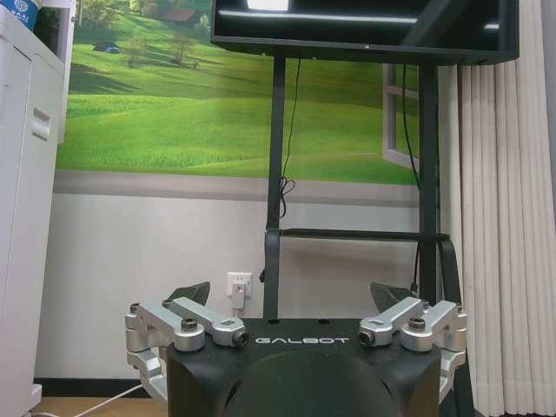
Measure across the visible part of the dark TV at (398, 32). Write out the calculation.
Physical span ≈ 94.7 cm
Edge pixels: (212, 32), (518, 32)
Span in the image = 518 - 212 = 306 px
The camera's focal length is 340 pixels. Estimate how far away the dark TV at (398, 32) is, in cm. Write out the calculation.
Depth = focal length · physical span / span in the image = 340 · 94.7 / 306 = 105.2 cm
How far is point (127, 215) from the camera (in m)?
1.198
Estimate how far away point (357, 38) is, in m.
1.038
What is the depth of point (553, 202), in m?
1.160
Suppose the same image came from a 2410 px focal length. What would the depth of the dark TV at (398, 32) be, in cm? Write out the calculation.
Depth = focal length · physical span / span in the image = 2410 · 94.7 / 306 = 745.8 cm
